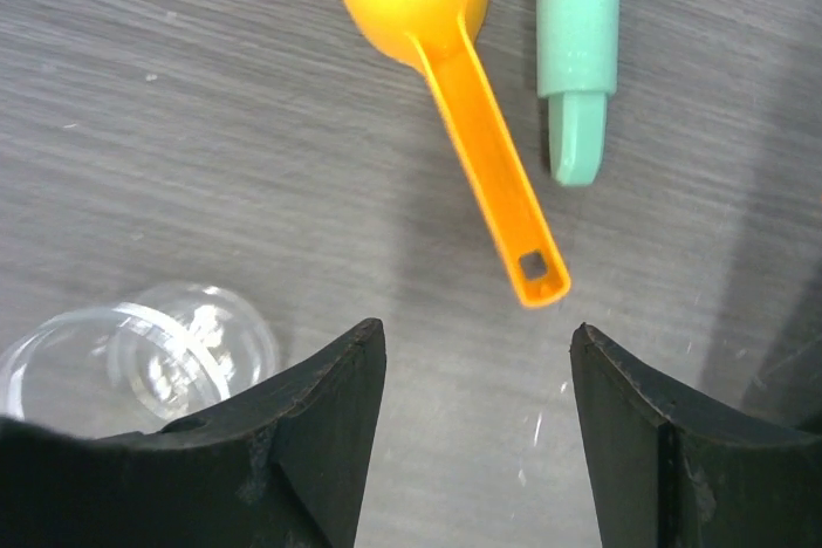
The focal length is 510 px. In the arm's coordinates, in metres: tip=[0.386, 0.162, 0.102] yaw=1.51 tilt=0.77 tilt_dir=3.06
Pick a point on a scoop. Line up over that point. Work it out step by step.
Scoop: pixel (418, 21)
Where the gripper would land: (475, 292)
Gap right in the picture ≈ -0.022 m
Gap up in the picture ≈ 0.107 m
Picture right, in the arm's axes = (cos(yaw), sin(yaw)) = (cos(1.51), sin(1.51)) = (0.061, 0.998)
Picture up, in the arm's axes = (-sin(yaw), cos(yaw)) = (-0.998, 0.061)
Move = gap right × picture right + gap up × picture up = -0.022 × (0.061, 0.998) + 0.107 × (-0.998, 0.061) = (-0.108, -0.015) m
Goal = tip + move = (0.386, 0.162) + (-0.108, -0.015) = (0.278, 0.147) m
Distance to move = √((-0.108)² + (-0.015)²) = 0.109 m
Lined up already (within 0.02 m)? 0.109 ≥ 0.02, so no
